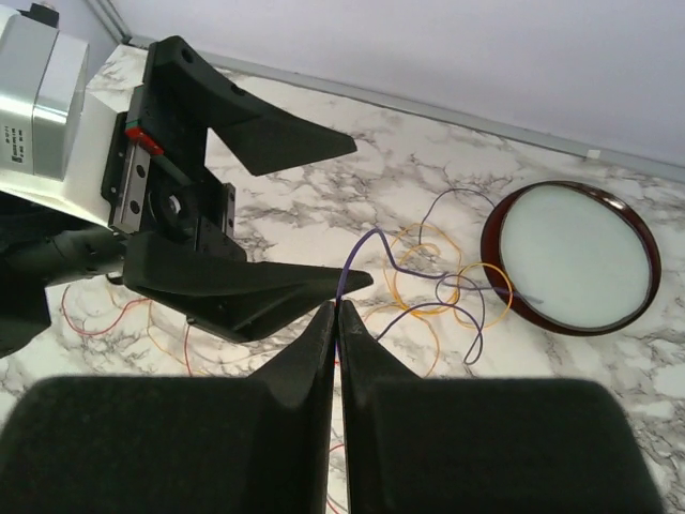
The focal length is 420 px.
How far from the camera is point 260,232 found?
0.61m

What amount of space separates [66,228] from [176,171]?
0.07 metres

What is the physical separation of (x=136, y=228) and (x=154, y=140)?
4.5 cm

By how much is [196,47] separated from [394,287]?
619mm

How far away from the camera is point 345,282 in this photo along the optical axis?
0.22 meters

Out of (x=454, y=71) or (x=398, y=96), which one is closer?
(x=454, y=71)

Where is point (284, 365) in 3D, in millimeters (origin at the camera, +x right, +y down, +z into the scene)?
(-13, 22, 87)

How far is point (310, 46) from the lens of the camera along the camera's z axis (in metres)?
0.68

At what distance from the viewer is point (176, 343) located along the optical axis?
56.3 centimetres

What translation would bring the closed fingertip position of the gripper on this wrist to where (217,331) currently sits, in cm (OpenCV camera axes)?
(-5.8, 1.9, 6.3)

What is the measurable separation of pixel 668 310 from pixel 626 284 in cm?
6.4

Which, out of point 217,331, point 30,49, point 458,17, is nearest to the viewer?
point 30,49

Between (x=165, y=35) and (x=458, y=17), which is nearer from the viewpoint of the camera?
(x=458, y=17)

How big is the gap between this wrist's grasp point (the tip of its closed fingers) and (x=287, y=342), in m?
0.41

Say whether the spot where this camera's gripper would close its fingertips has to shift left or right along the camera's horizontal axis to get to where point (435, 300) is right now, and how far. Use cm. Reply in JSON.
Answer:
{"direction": "right", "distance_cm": 12.1}

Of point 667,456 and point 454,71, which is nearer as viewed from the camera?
point 667,456

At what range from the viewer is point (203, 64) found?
0.23 m

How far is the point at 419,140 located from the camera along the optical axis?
2.078 feet

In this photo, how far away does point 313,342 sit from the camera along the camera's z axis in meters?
0.10

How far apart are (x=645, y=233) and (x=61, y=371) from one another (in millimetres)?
776

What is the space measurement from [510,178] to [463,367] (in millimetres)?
273

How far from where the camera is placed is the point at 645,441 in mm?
445

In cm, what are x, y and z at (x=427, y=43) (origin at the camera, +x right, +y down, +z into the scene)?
(11.5, -29.8, 57.6)

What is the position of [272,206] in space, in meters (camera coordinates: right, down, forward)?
(-0.107, -0.079, 0.625)

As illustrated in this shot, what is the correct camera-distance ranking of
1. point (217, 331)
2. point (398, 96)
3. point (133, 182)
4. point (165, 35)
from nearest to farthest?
point (133, 182)
point (217, 331)
point (398, 96)
point (165, 35)

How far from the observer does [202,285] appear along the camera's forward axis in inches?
7.01

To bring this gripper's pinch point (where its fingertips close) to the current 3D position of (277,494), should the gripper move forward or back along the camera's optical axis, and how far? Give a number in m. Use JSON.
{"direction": "back", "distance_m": 0.106}
